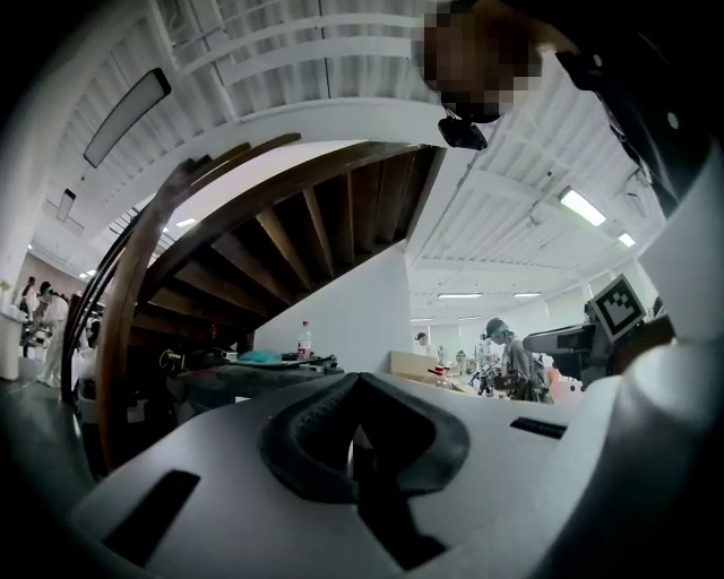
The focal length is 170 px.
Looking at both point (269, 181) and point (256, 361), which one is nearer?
point (256, 361)

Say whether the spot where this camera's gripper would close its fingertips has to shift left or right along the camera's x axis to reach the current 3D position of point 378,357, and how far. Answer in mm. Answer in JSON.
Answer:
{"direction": "right", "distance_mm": 207}

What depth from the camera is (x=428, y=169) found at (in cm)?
120.2

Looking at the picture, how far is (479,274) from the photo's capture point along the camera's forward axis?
3231 millimetres

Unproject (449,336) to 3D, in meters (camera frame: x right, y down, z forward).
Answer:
(3.352, 1.726, 5.687)

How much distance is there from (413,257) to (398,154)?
5.036 feet

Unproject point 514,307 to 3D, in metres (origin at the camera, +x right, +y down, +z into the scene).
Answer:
(5.052, 0.575, 4.380)

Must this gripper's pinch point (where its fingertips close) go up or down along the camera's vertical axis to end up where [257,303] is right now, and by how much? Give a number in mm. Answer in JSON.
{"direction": "down", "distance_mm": 81}

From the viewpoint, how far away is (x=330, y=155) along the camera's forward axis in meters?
0.808

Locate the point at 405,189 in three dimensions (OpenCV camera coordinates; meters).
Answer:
(0.394, -0.827, 1.268)

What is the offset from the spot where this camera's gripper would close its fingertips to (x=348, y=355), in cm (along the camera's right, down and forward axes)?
(-9.9, 63.2, 158.2)

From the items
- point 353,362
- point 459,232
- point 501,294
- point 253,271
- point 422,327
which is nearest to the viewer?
point 253,271

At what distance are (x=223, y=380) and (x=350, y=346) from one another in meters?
1.385

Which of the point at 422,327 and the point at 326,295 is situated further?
the point at 422,327

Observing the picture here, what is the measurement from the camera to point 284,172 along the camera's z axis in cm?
75.9

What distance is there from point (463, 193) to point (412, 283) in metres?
2.482

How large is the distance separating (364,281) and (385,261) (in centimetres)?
36.3

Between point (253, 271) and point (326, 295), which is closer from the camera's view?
point (253, 271)

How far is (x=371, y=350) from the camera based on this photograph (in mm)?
1729

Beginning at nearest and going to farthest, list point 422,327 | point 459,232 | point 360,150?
point 360,150, point 459,232, point 422,327

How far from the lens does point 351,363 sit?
5.478ft

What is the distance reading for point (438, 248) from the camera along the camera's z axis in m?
2.470

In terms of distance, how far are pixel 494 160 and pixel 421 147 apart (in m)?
0.832

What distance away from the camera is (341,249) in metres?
1.597

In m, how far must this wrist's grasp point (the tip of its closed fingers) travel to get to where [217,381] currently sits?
0.580

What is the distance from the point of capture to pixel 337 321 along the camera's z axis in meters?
1.780

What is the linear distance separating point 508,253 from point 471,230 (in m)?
1.248
